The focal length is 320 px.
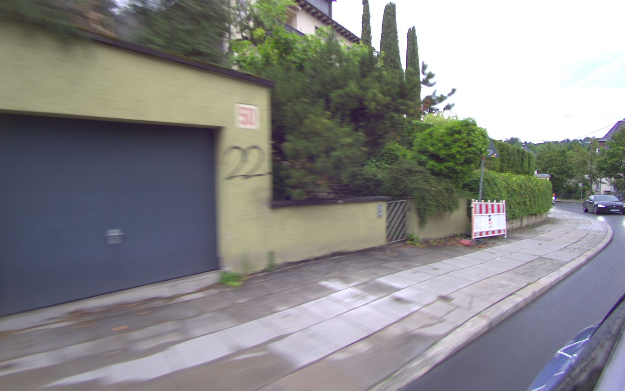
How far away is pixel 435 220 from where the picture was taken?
27.7ft

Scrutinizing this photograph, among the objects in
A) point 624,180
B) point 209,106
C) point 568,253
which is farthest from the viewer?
point 624,180

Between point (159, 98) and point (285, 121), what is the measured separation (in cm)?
220

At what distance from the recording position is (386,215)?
7.34 m

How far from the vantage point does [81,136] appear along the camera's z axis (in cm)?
383

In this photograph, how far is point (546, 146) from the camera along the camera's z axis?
172 ft

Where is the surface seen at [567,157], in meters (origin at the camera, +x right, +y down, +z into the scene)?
(41.90, -5.38, 52.16)

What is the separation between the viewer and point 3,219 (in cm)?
343

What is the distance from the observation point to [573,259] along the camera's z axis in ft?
22.3

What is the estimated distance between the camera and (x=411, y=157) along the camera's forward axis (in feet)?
30.2

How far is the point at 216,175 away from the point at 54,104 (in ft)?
6.82

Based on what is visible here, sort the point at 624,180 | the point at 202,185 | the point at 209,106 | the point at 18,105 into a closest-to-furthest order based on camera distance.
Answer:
the point at 18,105, the point at 209,106, the point at 202,185, the point at 624,180

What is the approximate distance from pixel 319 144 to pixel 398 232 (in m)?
4.66

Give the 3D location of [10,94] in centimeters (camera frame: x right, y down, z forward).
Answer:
(-295, -93, 321)

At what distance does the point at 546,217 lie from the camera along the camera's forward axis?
16.2 metres

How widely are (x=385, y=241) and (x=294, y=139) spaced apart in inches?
134

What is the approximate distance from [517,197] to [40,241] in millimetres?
12853

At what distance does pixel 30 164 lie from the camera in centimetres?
356

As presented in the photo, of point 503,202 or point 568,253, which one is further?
point 503,202

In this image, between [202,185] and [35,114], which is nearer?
[35,114]

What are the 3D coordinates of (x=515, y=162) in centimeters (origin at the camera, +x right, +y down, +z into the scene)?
(891, -122, 1390)

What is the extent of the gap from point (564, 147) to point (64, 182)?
65184 mm

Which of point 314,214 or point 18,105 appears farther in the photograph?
point 314,214
